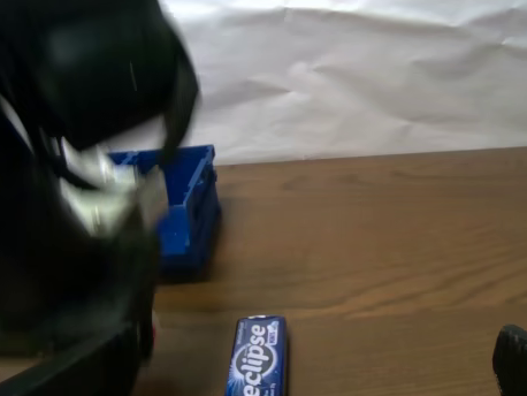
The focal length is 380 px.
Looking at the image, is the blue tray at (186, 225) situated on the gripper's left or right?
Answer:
For the blue tray at (186, 225), it's left.
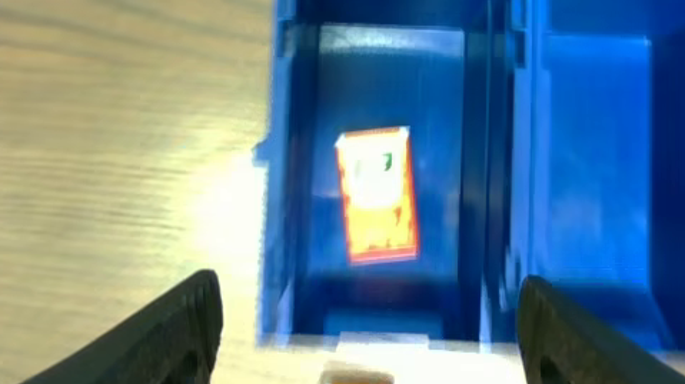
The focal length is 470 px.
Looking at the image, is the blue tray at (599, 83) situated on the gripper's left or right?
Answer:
For the blue tray at (599, 83), it's right.
